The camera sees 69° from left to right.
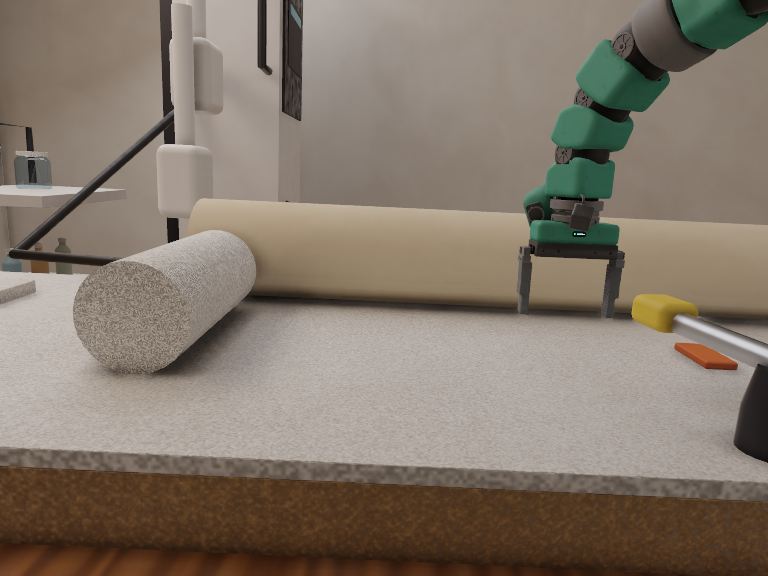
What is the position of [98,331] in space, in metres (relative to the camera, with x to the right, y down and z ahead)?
(-0.440, 0.067, 0.862)

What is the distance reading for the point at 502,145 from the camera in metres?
3.279

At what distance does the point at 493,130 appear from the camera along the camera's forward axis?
3262 millimetres

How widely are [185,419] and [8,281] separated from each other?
88.8 cm

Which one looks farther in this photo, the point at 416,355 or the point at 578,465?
the point at 416,355

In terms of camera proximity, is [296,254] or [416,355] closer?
[416,355]

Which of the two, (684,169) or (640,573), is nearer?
(640,573)

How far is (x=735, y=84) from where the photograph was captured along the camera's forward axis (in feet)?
10.498

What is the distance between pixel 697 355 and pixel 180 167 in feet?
4.680

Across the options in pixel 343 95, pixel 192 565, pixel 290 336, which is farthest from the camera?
pixel 343 95

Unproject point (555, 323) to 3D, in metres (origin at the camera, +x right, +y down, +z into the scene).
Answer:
(0.398, 0.082, 1.300)

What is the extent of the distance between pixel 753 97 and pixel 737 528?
3369 mm

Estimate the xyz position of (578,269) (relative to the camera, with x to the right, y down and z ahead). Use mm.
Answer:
(455, -43, 1310)

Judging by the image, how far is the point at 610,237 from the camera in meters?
0.758

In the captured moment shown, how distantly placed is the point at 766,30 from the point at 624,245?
108.77 inches

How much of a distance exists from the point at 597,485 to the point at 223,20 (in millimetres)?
2300

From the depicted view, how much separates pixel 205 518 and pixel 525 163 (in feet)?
9.885

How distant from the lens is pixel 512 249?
1309 mm

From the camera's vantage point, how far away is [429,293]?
1.352 m

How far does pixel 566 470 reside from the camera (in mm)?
649

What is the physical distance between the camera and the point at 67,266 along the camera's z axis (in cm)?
230.0

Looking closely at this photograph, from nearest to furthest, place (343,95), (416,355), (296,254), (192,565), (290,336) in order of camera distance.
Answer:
(192,565) < (416,355) < (290,336) < (296,254) < (343,95)

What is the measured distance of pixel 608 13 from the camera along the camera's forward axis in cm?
312.7
